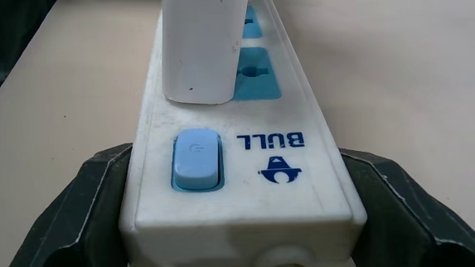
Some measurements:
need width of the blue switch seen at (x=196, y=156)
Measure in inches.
0.4 inches
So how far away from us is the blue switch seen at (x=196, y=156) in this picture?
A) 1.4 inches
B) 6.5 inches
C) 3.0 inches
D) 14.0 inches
C)
